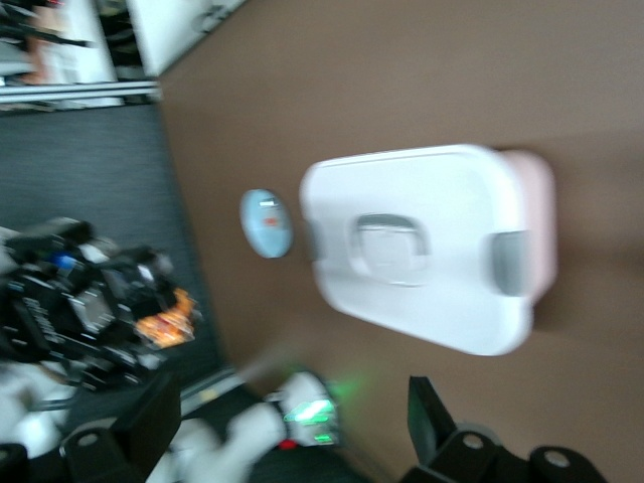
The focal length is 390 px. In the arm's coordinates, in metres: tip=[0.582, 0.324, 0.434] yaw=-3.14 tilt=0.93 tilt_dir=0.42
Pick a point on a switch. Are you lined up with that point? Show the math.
Switch: pixel (166, 317)
Going straight down, the gripper lands at: (625, 182)
Offset right in the picture ≈ -0.199 m
Offset up in the picture ≈ -0.079 m
Picture right, in the arm's axes = (cos(yaw), sin(yaw)) = (cos(-3.14), sin(-3.14)) = (-1.000, -0.002)
Picture up, in the arm's axes = (-sin(yaw), cos(yaw)) = (0.002, -1.000)
Move = offset right * picture right + offset up * picture up = -0.199 * (-1.000, -0.002) + (-0.079) * (0.002, -1.000) = (0.199, 0.079) m
Target = tip + move = (0.582, 0.324) + (0.199, 0.079) = (0.781, 0.403) m
Distance to move = sqrt(0.199^2 + 0.079^2) = 0.214 m
Lined up (within 0.02 m)? 0.214 >= 0.02, so no
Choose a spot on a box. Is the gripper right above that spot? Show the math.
Box: pixel (423, 247)
Going straight down, the gripper lands at: (625, 182)
Offset right in the picture ≈ -0.142 m
Offset up in the picture ≈ -0.082 m
Picture right, in the arm's axes = (cos(yaw), sin(yaw)) = (cos(-3.14), sin(-3.14)) = (-1.000, -0.002)
Picture up, in the arm's axes = (-sin(yaw), cos(yaw)) = (0.002, -1.000)
Move = offset right * picture right + offset up * picture up = -0.142 * (-1.000, -0.002) + (-0.082) * (0.002, -1.000) = (0.142, 0.082) m
Target = tip + move = (0.582, 0.324) + (0.142, 0.082) = (0.724, 0.406) m
Distance to move = sqrt(0.142^2 + 0.082^2) = 0.164 m
Lined up (within 0.02 m)? 0.164 >= 0.02, so no
